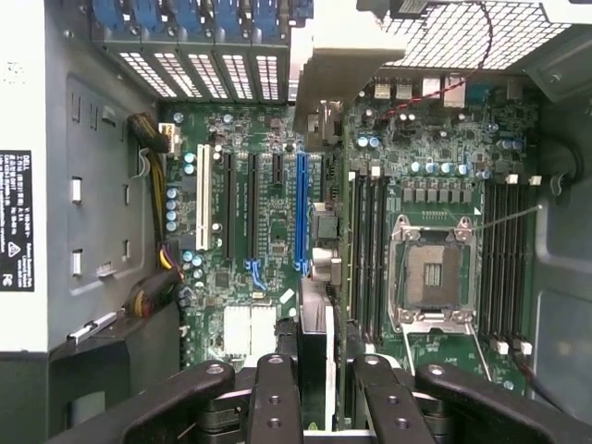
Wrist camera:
Are the camera and the surface at (x=212, y=296) separated by more than 0.1 m? Format: JSON
=> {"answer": true}
How far into the scene is the green motherboard at (x=268, y=203), counting from the camera (meters)? Format: JSON
=> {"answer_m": 0.31}
depth check: the surface at (x=63, y=199) vs the surface at (x=438, y=293), which is farther
Format: JSON
=> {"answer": "surface at (x=438, y=293)"}
What's the distance from my viewpoint to the surface at (x=437, y=99) (meters)? Format: JSON
=> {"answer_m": 0.29}
Find the depth of the surface at (x=175, y=324). Measure in meters. Format: JSON
=> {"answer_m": 0.28}
Depth of the surface at (x=29, y=154) from the viewer (meters)? Format: JSON
=> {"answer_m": 0.16}
What's the depth of the surface at (x=415, y=259) in this frame (meters)? Format: JSON
=> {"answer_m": 0.31}
What's the length of the vector from the surface at (x=212, y=296) to the green motherboard at (x=268, y=203) (meters)? Format: JSON
=> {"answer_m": 0.09}
